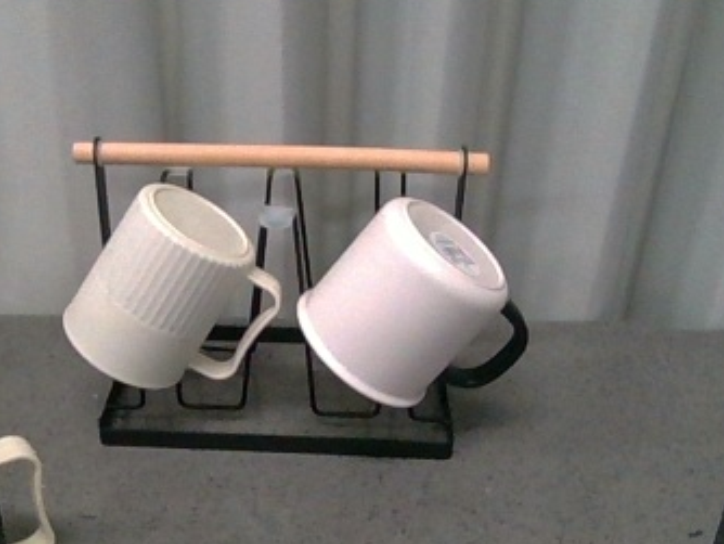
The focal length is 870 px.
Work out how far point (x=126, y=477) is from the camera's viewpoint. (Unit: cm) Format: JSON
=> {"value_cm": 50.9}
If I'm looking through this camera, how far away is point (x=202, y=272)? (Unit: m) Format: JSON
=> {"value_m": 0.468}
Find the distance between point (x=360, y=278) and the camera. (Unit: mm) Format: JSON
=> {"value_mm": 475}
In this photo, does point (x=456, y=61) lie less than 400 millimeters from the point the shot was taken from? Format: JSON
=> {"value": false}
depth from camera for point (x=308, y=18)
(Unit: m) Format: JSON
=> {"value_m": 0.610}
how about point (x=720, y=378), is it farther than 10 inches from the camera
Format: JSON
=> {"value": true}
